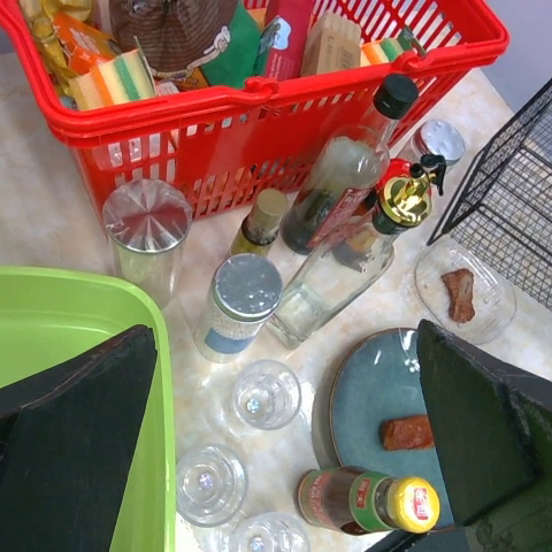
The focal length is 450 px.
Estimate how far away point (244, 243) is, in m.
0.438
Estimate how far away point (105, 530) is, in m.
0.109
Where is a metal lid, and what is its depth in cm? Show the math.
Location: (148, 215)
Opposite edges: (102, 216), (191, 216)
Apparent size = 191 - 102 = 89 px
Physical size ≈ 6.8 cm
Distance = focal length · physical size / apparent size = 450 · 6.8 / 89 = 34.4 cm
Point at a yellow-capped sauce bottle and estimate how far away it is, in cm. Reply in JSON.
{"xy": [352, 500], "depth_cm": 33.6}
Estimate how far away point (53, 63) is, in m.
0.429
